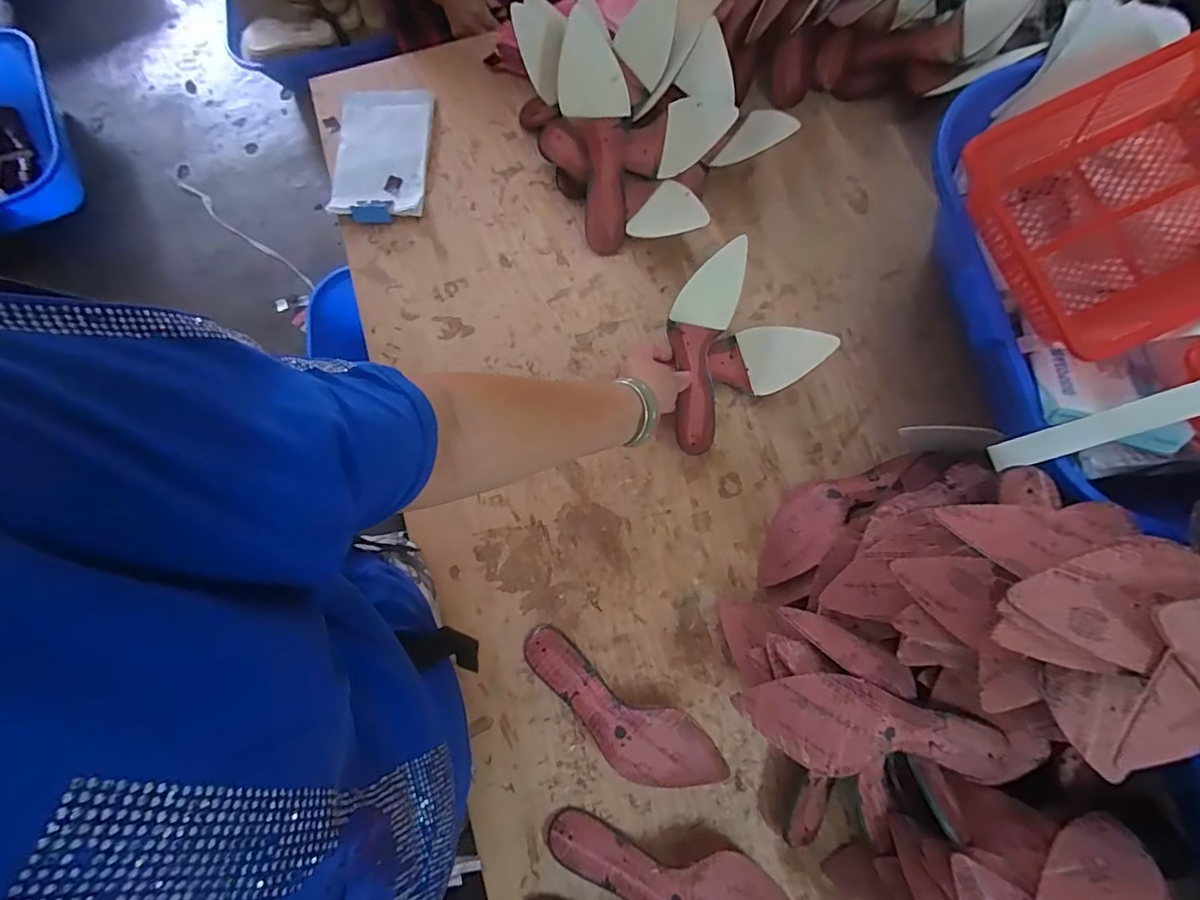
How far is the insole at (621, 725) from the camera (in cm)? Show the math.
Edges: (523, 643), (727, 777)
Actual size: about 26.5 cm
Size in pixels = sqrt((727 - 523)^2 + (777 - 643)^2) = 244 px
Focal length: about 530 px
Depth = focal length * actual size / size in pixels = 530 * 26.5 / 244 = 57.6 cm
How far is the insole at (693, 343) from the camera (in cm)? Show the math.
Edges: (729, 241), (689, 454)
Actual size: about 26.9 cm
Size in pixels = sqrt((729 - 689)^2 + (454 - 241)^2) = 217 px
Depth = focal length * actual size / size in pixels = 530 * 26.9 / 217 = 65.7 cm
